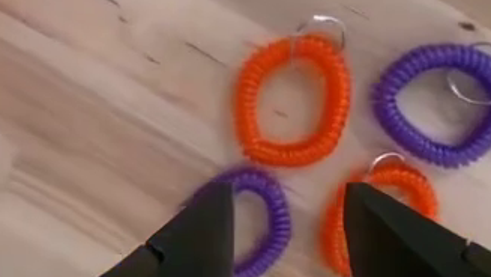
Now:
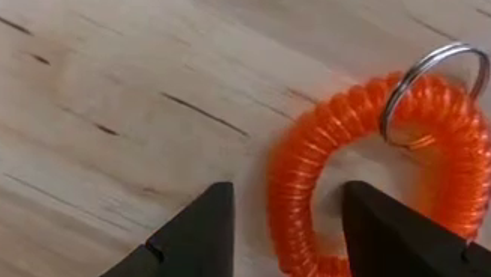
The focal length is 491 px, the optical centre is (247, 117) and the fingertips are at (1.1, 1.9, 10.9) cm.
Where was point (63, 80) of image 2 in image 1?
[133, 32]
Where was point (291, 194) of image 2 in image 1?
[245, 102]
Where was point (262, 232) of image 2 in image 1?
[229, 123]
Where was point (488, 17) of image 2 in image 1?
[348, 9]
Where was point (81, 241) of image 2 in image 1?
[130, 127]
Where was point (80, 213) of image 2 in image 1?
[132, 108]
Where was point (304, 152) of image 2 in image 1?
[251, 77]
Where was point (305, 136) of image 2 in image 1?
[252, 67]
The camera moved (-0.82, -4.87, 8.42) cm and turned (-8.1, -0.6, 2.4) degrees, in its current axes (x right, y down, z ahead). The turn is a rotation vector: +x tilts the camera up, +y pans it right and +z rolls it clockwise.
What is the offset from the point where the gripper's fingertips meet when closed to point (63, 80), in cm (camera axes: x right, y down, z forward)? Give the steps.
In image 1: (133, 32)
Lens distortion: small
With the camera's turn undone = (133, 32) rotated by (8.1, 0.6, -2.4) degrees = (129, -36)
Disparity in y = -36 - 80 = -116 px
Pixels from centre = -36 - 117 = -153 px
Depth = (focal length * move down - pixels from centre * move ahead) / disparity = (491 * (-4.87) - (-153) * 8.42) / (-116) = (-2391.17 - (-1288.26)) / (-116) = -1102.91 / (-116) = 9.5 cm
Right of the camera = (x - centre x) * depth / focal length = (63 - 247) * 9.5 / 491 = -3.6 cm
Down from the camera = (y - centre y) * depth / focal length = (80 - 117) * 9.5 / 491 = -0.7 cm
Offset = (right, down, depth) - fingertips = (-3.6, -0.7, 9.5) - (1.1, 1.9, 10.9) = (-4.7, -2.6, -1.4) cm
Would the fingertips close on that exact spot? no
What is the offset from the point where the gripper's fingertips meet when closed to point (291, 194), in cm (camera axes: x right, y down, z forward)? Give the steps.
In image 1: (245, 102)
Lens distortion: small
With the camera's turn undone = (245, 102) rotated by (8.1, 0.6, -2.4) degrees = (248, 32)
Disparity in y = 32 - 194 = -162 px
Pixels from centre = 32 - 117 = -85 px
Depth = (focal length * move down - pixels from centre * move ahead) / disparity = (491 * (-4.87) - (-85) * 8.42) / (-162) = (-2391.17 - (-715.7)) / (-162) = -1675.47 / (-162) = 10.3 cm
Right of the camera = (x - centre x) * depth / focal length = (291 - 247) * 10.3 / 491 = 0.9 cm
Down from the camera = (y - centre y) * depth / focal length = (194 - 117) * 10.3 / 491 = 1.6 cm
Offset = (right, down, depth) - fingertips = (0.9, 1.6, 10.3) - (1.1, 1.9, 10.9) = (-0.2, -0.3, -0.6) cm
Would the fingertips close on that exact spot? yes
